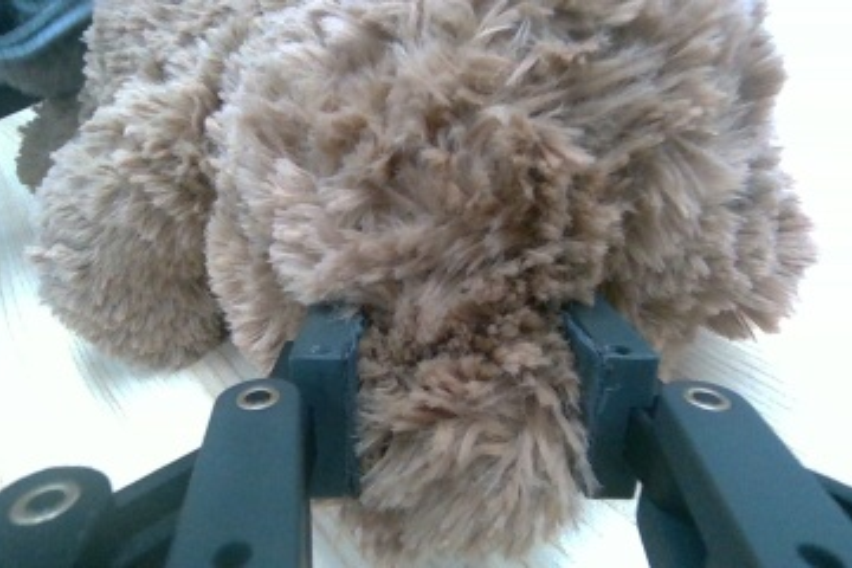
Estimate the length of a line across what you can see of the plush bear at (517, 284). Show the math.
Physical size: about 20.2 cm
Endpoints: (41, 284), (796, 284)
Size in the image = 796 - 41 = 755 px
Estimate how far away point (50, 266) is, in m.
0.159
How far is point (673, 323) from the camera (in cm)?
9.7
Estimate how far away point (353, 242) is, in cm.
8.1
